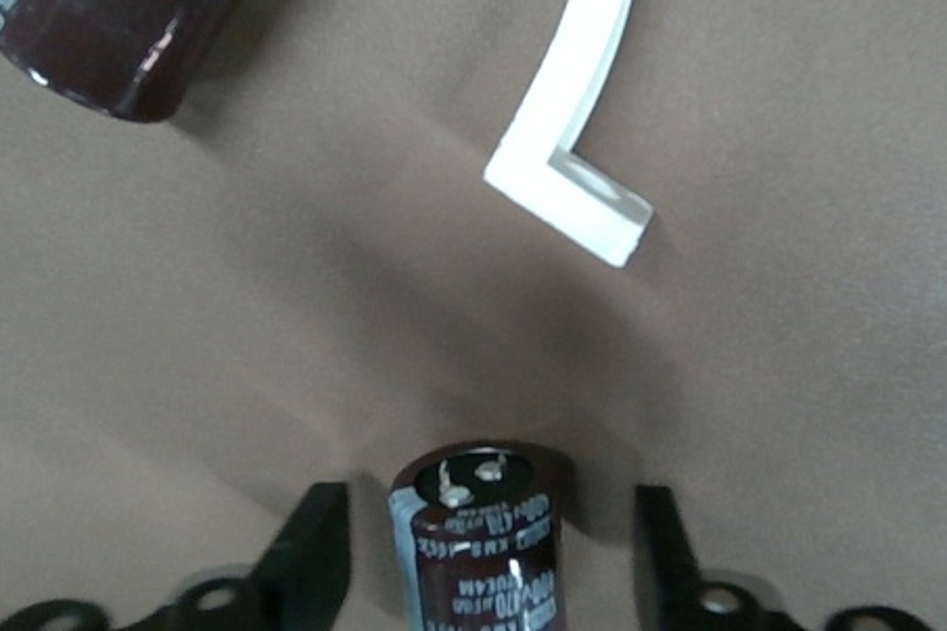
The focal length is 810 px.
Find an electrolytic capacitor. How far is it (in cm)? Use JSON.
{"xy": [481, 594], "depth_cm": 13.2}
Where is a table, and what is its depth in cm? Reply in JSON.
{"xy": [910, 429], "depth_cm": 15.3}
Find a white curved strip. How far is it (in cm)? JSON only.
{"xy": [586, 30], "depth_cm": 11.7}
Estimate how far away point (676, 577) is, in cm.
12.3
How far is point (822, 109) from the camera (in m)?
0.140
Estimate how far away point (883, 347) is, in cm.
15.0
